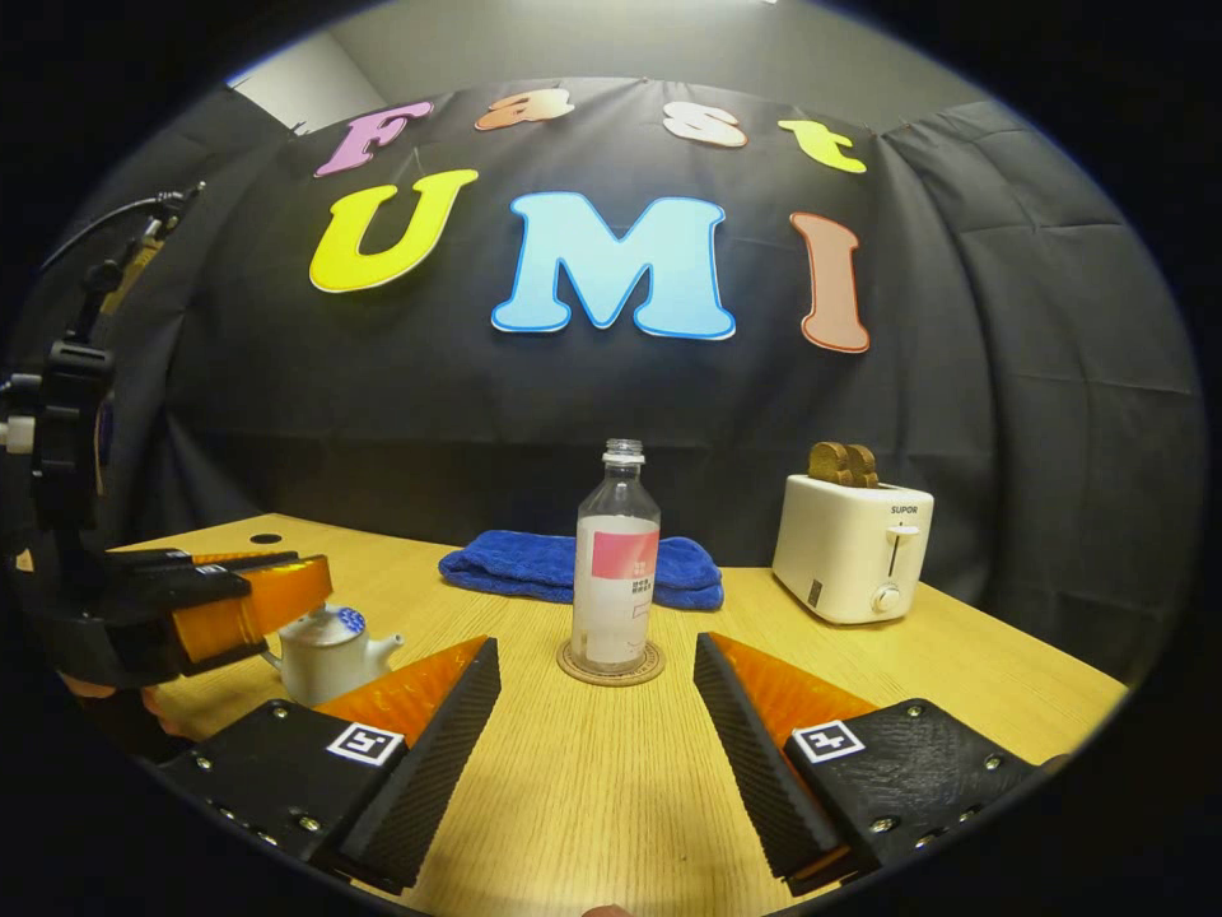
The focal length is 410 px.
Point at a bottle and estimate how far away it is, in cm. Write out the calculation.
Pixel: (616, 573)
Opposite edges: (576, 553), (655, 559)
Span in the image = √((655 − 576)² + (559 − 553)²) = 79 px
Real span ≈ 5.1 cm
Distance = focal length × real span / span in the image = 410 × 5.1 / 79 = 26.5 cm
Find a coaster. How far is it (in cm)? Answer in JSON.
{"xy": [612, 678], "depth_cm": 26.1}
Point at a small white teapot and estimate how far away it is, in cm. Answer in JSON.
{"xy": [329, 652], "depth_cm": 16.4}
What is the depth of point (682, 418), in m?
0.540
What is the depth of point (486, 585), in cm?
41.4
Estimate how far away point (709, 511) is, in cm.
55.6
